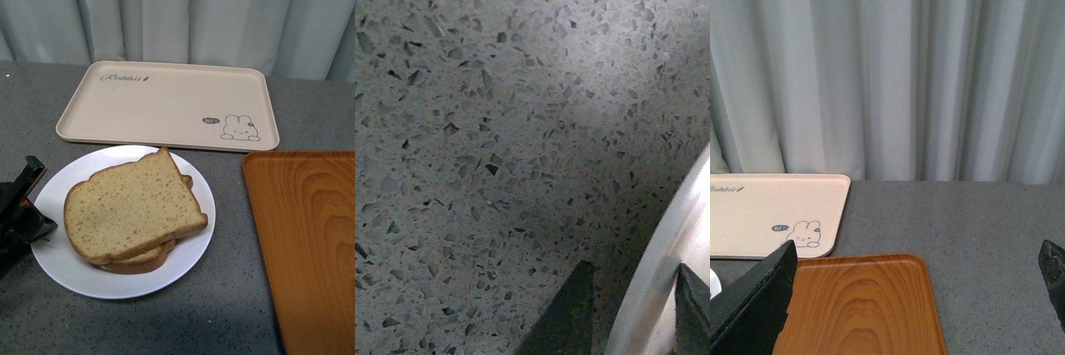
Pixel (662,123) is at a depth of 0.11 meters.
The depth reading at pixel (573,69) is 0.09 meters.
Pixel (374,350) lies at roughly 0.08 meters from the camera.
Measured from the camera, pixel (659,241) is 0.08 meters away.
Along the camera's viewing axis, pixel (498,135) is 0.09 meters out.
